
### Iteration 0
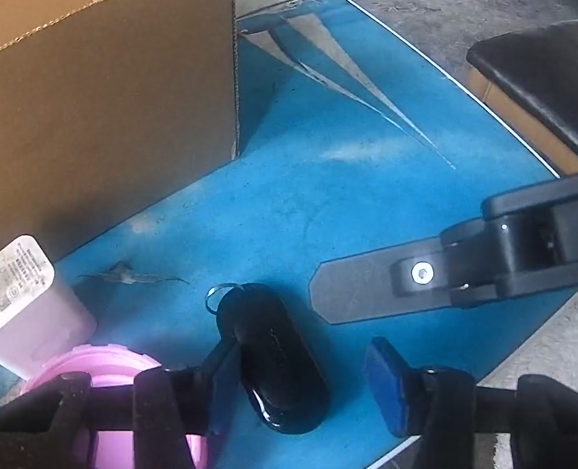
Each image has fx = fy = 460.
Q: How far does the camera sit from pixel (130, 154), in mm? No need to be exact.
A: 185 mm

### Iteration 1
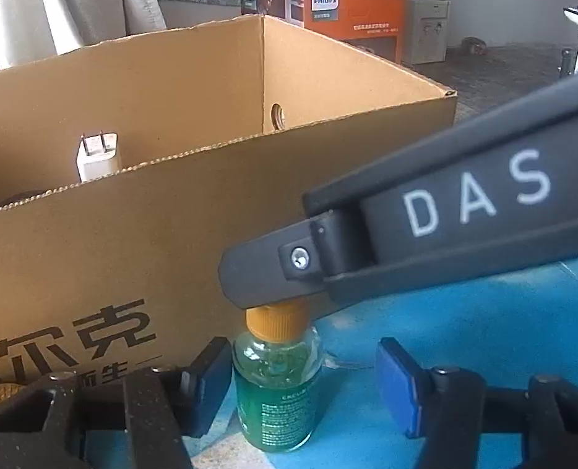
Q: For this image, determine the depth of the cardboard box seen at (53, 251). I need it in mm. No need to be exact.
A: 152 mm
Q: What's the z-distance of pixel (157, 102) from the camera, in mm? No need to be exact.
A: 360 mm
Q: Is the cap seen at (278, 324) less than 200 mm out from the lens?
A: yep

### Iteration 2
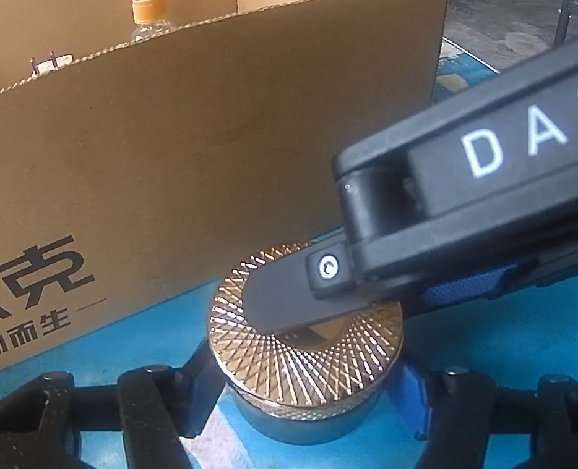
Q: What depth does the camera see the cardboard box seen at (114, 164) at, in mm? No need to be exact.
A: 140 mm
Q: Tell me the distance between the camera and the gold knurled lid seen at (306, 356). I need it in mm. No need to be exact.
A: 116 mm

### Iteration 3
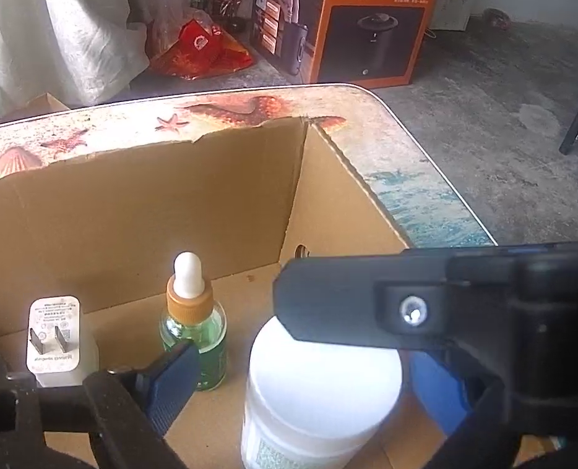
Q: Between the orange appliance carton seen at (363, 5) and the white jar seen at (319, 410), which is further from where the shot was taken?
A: the orange appliance carton
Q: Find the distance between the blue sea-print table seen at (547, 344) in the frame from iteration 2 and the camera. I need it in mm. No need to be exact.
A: 173 mm
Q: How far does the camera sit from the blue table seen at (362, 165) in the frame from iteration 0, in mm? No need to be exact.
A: 247 mm

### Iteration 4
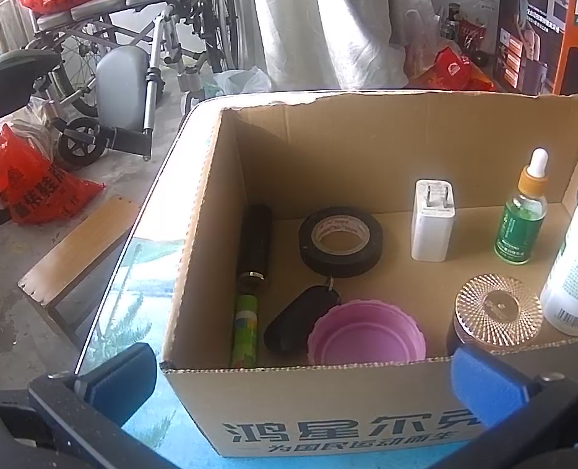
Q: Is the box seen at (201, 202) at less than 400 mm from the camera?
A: yep
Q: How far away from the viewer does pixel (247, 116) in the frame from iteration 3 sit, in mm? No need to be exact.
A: 448 mm
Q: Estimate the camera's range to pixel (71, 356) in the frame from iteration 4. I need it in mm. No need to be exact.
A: 878 mm
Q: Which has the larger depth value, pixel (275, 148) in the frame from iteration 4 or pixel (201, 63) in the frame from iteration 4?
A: pixel (201, 63) in the frame from iteration 4
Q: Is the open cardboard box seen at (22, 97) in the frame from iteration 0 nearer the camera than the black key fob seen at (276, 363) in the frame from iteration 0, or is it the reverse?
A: the open cardboard box
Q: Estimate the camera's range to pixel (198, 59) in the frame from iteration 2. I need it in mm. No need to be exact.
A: 131 mm
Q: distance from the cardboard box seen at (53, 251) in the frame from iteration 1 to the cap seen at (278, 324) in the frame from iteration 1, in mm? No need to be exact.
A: 85 mm
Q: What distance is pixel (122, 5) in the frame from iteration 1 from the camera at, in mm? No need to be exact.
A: 1234 mm
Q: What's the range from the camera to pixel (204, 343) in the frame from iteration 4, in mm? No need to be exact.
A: 242 mm
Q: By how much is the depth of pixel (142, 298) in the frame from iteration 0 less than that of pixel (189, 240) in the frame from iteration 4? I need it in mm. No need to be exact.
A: 40 mm
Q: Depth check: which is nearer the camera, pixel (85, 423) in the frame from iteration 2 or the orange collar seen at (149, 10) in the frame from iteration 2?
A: pixel (85, 423) in the frame from iteration 2
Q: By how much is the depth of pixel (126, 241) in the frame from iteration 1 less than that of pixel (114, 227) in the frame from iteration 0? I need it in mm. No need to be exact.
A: 52 mm
